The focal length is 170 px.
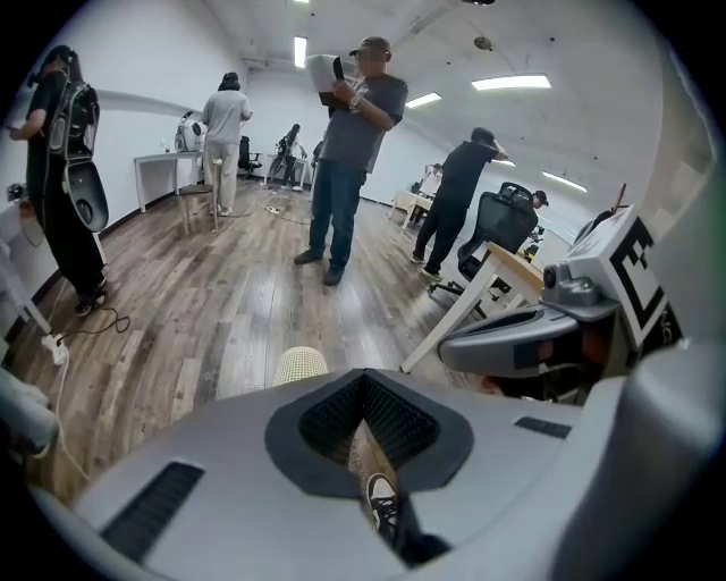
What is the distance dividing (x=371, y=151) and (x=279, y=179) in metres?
4.519

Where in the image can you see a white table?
[166,156]

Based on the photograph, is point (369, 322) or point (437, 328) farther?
point (369, 322)

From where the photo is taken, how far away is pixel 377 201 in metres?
5.183

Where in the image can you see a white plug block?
(55,347)

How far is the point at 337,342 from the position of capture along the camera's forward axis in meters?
0.895

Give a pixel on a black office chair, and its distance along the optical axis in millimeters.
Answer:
[499, 226], 1047 millimeters

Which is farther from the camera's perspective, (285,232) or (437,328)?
(285,232)

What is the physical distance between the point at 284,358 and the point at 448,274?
229.5 cm

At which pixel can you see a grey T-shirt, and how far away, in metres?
(354, 136), 0.757 metres

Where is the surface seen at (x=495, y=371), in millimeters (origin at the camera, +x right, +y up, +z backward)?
(92, -60, -92)

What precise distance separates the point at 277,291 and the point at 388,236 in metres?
2.149

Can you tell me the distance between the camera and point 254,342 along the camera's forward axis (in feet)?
2.382

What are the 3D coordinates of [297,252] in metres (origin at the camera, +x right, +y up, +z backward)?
(-0.593, 0.301, -1.494)

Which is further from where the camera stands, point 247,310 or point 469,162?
point 469,162

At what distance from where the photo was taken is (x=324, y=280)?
1260 mm

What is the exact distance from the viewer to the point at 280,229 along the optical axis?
176.2 centimetres

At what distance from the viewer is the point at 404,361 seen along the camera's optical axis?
917 mm

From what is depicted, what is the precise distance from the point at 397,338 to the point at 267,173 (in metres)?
4.909

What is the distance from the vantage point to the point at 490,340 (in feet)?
0.318

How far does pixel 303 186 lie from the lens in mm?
4236
